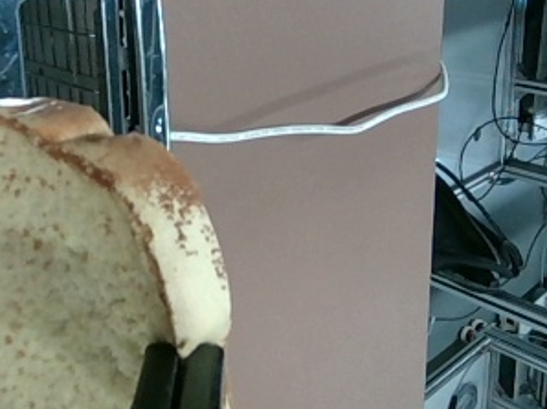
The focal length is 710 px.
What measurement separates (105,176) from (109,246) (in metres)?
0.016

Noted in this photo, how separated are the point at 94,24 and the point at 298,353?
1.682 feet

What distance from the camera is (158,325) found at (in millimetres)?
158

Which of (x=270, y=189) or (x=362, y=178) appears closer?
(x=270, y=189)

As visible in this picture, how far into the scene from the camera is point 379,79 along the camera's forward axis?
2.303 ft

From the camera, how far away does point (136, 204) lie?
0.152m

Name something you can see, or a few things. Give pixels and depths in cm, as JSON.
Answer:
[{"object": "brown bread", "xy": [17, 268], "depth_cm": 18.7}]

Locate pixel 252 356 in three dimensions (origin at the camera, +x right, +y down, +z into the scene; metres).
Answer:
(-0.021, 0.141, 0.684)

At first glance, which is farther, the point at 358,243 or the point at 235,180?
the point at 358,243

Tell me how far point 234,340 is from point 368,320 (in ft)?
0.660

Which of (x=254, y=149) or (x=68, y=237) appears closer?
(x=68, y=237)

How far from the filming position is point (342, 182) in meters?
0.706

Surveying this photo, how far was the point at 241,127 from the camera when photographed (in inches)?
23.31

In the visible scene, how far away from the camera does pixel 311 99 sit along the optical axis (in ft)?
2.103

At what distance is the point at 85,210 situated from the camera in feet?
0.537

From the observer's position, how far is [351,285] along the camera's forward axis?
76.3cm

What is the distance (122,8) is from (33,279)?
5.33 inches

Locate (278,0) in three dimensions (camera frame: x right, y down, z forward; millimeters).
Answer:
(4, -170, 580)
